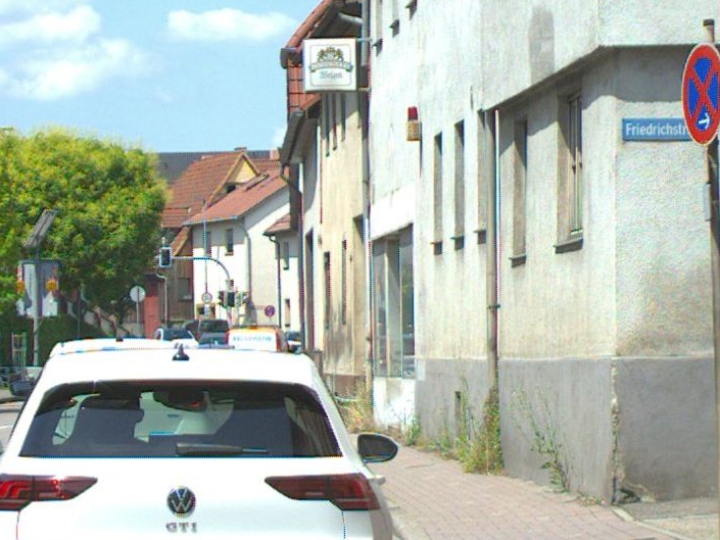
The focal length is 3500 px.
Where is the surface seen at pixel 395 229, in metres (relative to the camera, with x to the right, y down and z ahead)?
(0.53, -0.59, 51.35)

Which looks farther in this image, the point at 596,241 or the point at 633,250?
the point at 596,241

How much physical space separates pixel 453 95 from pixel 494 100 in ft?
13.6

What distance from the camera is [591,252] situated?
1117 inches

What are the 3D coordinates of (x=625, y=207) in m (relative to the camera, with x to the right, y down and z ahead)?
(2.01, -0.47, 26.57)

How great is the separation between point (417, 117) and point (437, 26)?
3.18 m

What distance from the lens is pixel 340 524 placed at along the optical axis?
13531 mm

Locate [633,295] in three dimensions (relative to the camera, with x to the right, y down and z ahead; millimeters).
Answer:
(2036, 192, 26070)

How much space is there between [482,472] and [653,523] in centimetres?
794

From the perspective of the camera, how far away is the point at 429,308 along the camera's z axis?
45.5 metres

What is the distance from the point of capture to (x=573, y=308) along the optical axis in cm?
2929

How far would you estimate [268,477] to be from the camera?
1351 cm

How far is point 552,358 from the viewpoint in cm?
3053

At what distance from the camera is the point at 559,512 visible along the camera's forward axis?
25.7 m

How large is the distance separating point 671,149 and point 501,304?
396 inches

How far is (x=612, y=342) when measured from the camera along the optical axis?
27.1 meters

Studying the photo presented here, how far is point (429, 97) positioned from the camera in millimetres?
43428

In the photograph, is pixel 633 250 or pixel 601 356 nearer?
pixel 633 250

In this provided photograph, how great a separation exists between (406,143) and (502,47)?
1189 cm

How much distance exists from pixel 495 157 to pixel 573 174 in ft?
22.0
